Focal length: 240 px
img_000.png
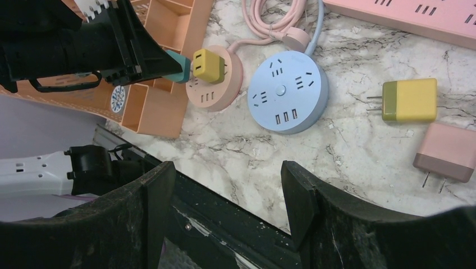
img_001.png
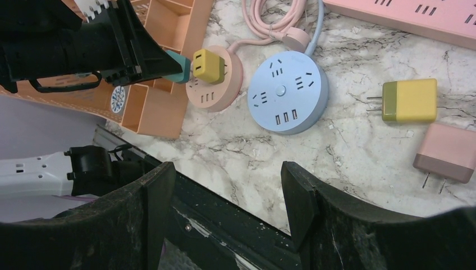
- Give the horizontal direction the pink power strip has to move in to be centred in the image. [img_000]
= left
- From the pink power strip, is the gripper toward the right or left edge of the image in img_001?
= left
